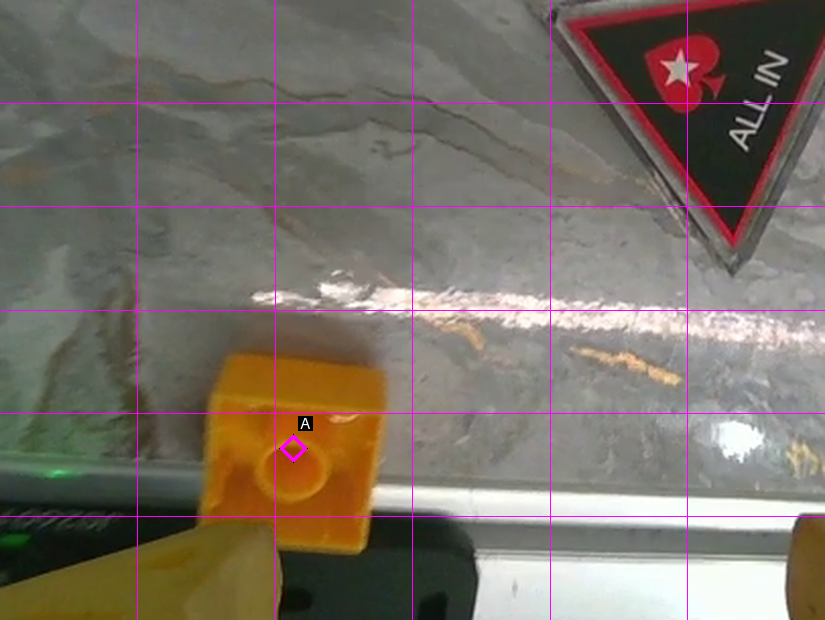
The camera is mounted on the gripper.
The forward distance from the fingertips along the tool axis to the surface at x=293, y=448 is 5 centimeters.
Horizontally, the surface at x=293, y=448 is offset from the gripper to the left.
